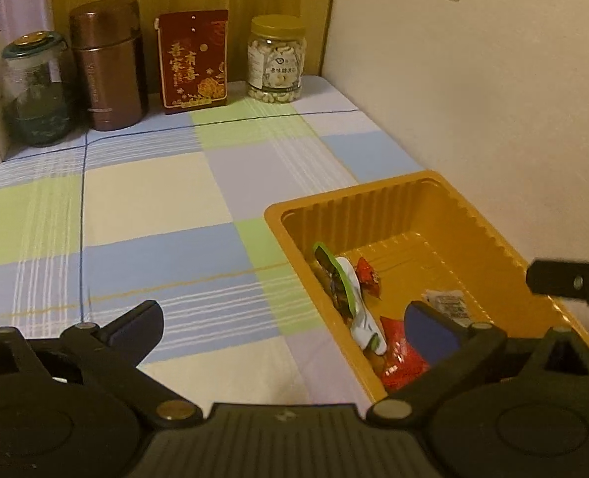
Give the 3D distance separating the surface at column 113, row 98 and the surface at column 265, row 39. Give it in centimeters.
25.7 centimetres
Taking depth into account, what's the distance between the surface at column 473, row 55 and the surface at column 509, row 320, in centimeters?
31.0 centimetres
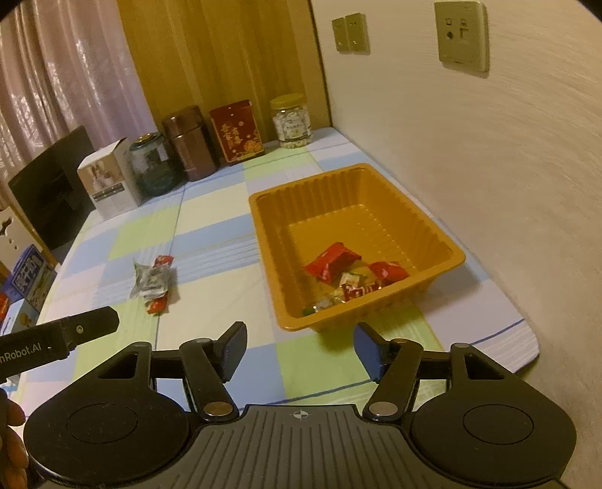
Give the 3D distance separating the surface at column 350, row 324 and the surface at column 362, row 470. Give it in centimeters.
28.3 centimetres
Taking depth into account, what's the distance between the surface at column 301, row 169 and the surface at column 123, row 380, in centimeters?
61.9 centimetres
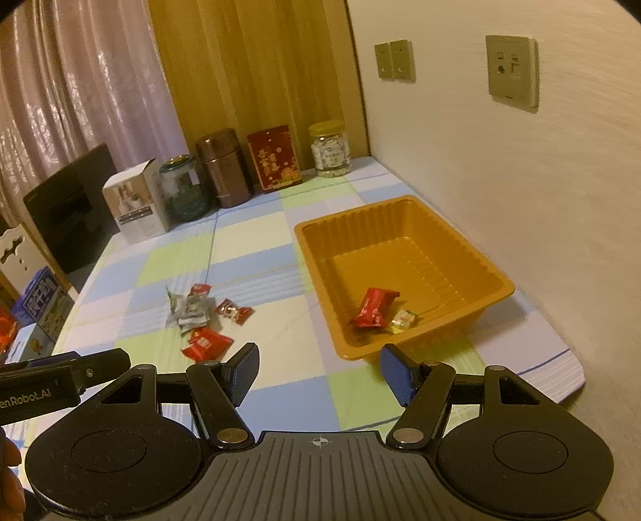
Give the 3D distance separating the surface at column 203, row 244 and the surface at column 212, row 148. Give it in centimeters.
24.0 centimetres
Taking depth into account, what's the distance between the surface at column 103, row 298 and the surface at column 120, row 148, in centimeters?
128.4 centimetres
